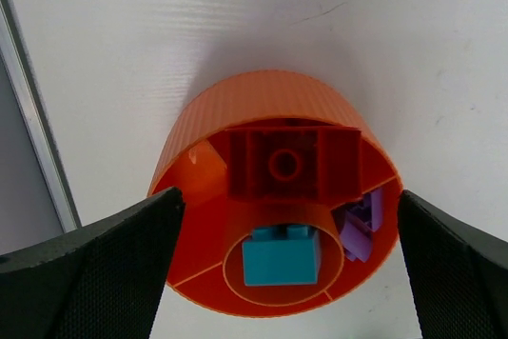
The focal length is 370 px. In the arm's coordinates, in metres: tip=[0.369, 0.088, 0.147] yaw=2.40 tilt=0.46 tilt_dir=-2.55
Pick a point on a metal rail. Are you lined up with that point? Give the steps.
Metal rail: pixel (39, 125)
Going straight down, the gripper lands at: (287, 188)
Offset right in the picture: about -0.170 m
Offset up in the picture: about -0.017 m (measured parallel to the ground, though from here the point appears above the landing spot)
Picture right, in the arm's axes = (cos(yaw), sin(yaw)) = (cos(2.40), sin(2.40)) = (-0.737, 0.675)
Picture up, in the arm's axes = (-sin(yaw), cos(yaw)) = (-0.675, -0.737)
Move = offset right * picture right + offset up * picture up = -0.170 * (-0.737, 0.675) + (-0.017) * (-0.675, -0.737) = (0.137, -0.102) m
Goal = tip + move = (0.369, 0.088) + (0.137, -0.102) = (0.506, -0.014) m
Distance to move = sqrt(0.137^2 + (-0.102)^2) = 0.171 m
Lined up (within 0.02 m)? 0.171 >= 0.02, so no
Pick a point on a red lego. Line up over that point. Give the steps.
Red lego: pixel (285, 164)
Going straight down, the gripper lands at: (287, 188)
Offset right in the picture: about 0.000 m
Offset up in the picture: about 0.008 m
Picture right, in the arm's axes = (cos(yaw), sin(yaw)) = (cos(2.40), sin(2.40)) = (-0.737, 0.675)
Picture up, in the arm's axes = (-sin(yaw), cos(yaw)) = (-0.675, -0.737)
Move = offset right * picture right + offset up * picture up = 0.000 * (-0.737, 0.675) + 0.008 * (-0.675, -0.737) = (-0.005, -0.006) m
Goal = tip + move = (0.369, 0.088) + (-0.005, -0.006) = (0.364, 0.082) m
Distance to move = sqrt((-0.005)^2 + (-0.006)^2) = 0.008 m
Already lined up (within 0.02 m)? 0.008 < 0.02, so yes
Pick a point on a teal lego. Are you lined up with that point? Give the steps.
Teal lego: pixel (281, 255)
Going straight down, the gripper lands at: (287, 188)
Offset right in the picture: about -0.003 m
Offset up in the picture: about -0.029 m
Picture right, in the arm's axes = (cos(yaw), sin(yaw)) = (cos(2.40), sin(2.40)) = (-0.737, 0.675)
Picture up, in the arm's axes = (-sin(yaw), cos(yaw)) = (-0.675, -0.737)
Move = offset right * picture right + offset up * picture up = -0.003 * (-0.737, 0.675) + (-0.029) * (-0.675, -0.737) = (0.022, 0.019) m
Goal = tip + move = (0.369, 0.088) + (0.022, 0.019) = (0.391, 0.107) m
Distance to move = sqrt(0.022^2 + 0.019^2) = 0.029 m
Lined up (within 0.02 m)? 0.029 >= 0.02, so no
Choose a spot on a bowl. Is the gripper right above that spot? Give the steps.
Bowl: pixel (205, 169)
Going straight down, the gripper lands at: (287, 188)
Offset right in the picture: about -0.052 m
Offset up in the picture: about -0.047 m (measured parallel to the ground, though from here the point appears above the landing spot)
Picture right, in the arm's axes = (cos(yaw), sin(yaw)) = (cos(2.40), sin(2.40)) = (-0.737, 0.675)
Picture up, in the arm's axes = (-sin(yaw), cos(yaw)) = (-0.675, -0.737)
Move = offset right * picture right + offset up * picture up = -0.052 * (-0.737, 0.675) + (-0.047) * (-0.675, -0.737) = (0.070, 0.000) m
Goal = tip + move = (0.369, 0.088) + (0.070, 0.000) = (0.439, 0.088) m
Distance to move = sqrt(0.070^2 + 0.000^2) = 0.070 m
Lined up (within 0.02 m)? 0.070 >= 0.02, so no
